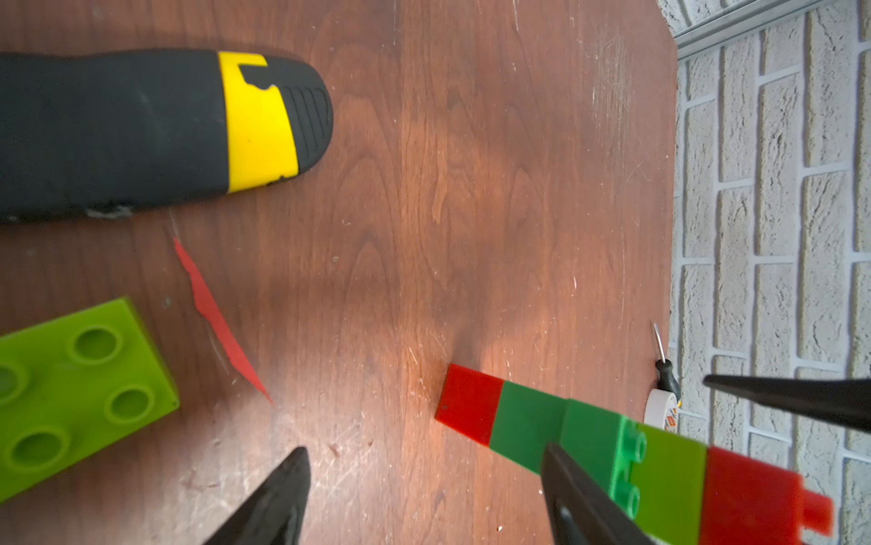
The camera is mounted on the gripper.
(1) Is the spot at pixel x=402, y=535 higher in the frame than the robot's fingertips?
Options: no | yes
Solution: no
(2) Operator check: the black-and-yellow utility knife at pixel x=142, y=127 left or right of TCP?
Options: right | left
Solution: left
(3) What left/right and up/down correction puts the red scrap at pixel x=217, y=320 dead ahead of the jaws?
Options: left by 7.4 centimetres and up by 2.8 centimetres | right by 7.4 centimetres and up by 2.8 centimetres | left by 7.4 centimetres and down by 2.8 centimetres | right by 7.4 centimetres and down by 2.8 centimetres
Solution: left by 7.4 centimetres and up by 2.8 centimetres
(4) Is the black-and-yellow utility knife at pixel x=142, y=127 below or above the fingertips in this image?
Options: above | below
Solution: above
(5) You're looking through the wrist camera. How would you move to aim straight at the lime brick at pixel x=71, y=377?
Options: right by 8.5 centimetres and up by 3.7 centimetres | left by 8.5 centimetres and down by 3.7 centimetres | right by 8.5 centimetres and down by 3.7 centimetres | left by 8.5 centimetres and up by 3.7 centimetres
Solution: left by 8.5 centimetres and up by 3.7 centimetres
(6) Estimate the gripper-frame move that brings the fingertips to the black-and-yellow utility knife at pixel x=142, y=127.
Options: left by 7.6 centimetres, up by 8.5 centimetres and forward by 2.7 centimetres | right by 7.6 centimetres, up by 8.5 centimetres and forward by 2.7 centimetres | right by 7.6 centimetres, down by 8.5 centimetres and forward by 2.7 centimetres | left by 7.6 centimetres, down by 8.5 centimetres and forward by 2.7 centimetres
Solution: left by 7.6 centimetres, up by 8.5 centimetres and forward by 2.7 centimetres
